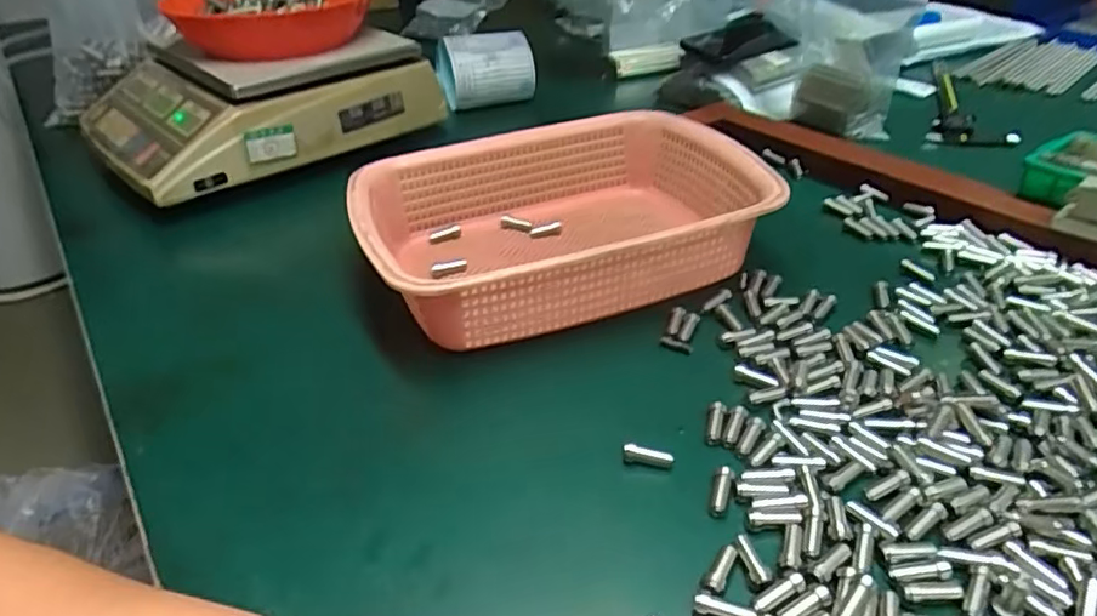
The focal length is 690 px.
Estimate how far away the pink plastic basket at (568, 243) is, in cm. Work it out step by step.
Edge pixels: (367, 260), (783, 176)
True span ≈ 33.4 cm
Apparent span = √((783 - 367)² + (260 - 176)²) = 424 px
Distance = focal length · true span / apparent span = 690 · 33.4 / 424 = 54.4 cm
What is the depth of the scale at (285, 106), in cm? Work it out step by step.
Edge pixels: (91, 146), (420, 46)
True span ≈ 39.3 cm
Apparent span = √((420 - 91)² + (146 - 46)²) = 344 px
Distance = focal length · true span / apparent span = 690 · 39.3 / 344 = 78.8 cm
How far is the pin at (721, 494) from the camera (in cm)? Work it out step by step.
Edge pixels: (726, 465), (716, 517)
True span ≈ 2.8 cm
Apparent span = √((726 - 716)² + (517 - 465)²) = 53 px
Distance = focal length · true span / apparent span = 690 · 2.8 / 53 = 36.5 cm
